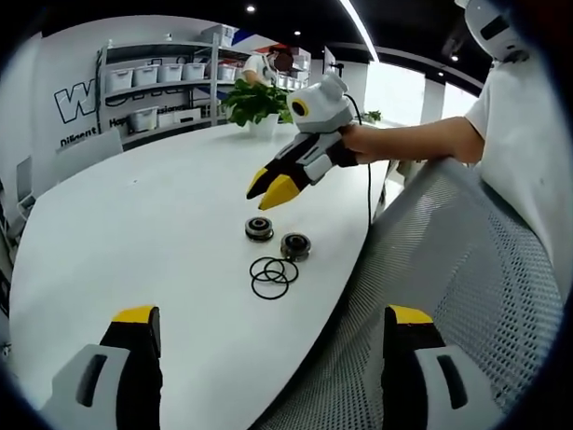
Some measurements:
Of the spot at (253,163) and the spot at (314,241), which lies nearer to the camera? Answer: spot at (314,241)
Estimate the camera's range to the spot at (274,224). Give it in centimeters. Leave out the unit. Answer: 33.2
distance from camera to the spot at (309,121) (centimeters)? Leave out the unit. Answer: 23.9
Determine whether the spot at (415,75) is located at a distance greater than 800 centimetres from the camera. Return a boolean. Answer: False
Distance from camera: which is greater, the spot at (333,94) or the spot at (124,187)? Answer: spot at (124,187)
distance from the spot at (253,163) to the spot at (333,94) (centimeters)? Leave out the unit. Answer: 41.1
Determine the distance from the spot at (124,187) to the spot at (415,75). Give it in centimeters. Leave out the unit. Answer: 629.9
